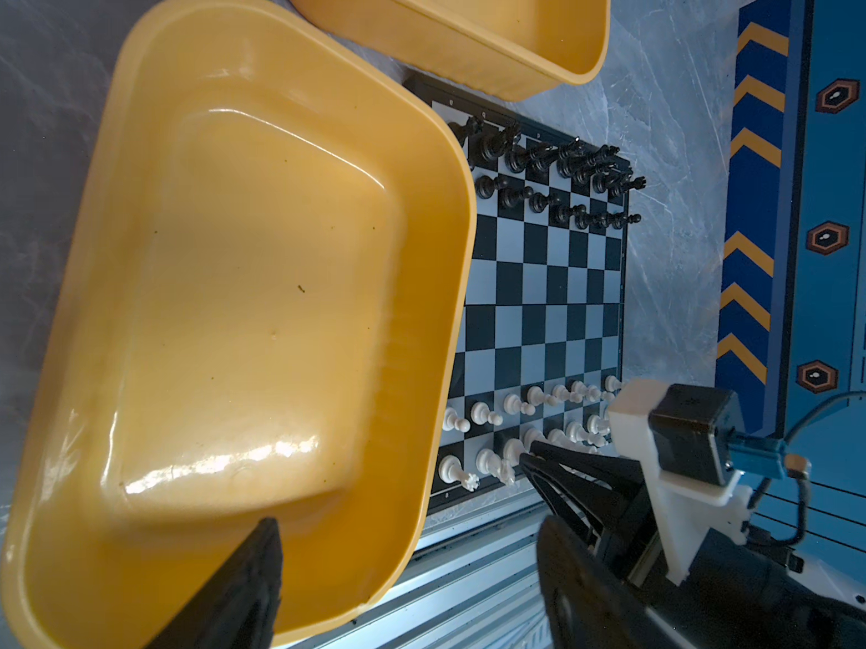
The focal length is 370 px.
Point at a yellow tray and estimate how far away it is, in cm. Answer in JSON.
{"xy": [245, 377], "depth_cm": 20.7}
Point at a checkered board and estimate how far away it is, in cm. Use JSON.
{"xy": [545, 292], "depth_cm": 33.0}
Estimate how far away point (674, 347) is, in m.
0.526
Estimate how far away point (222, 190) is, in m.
0.196
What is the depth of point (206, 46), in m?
0.150
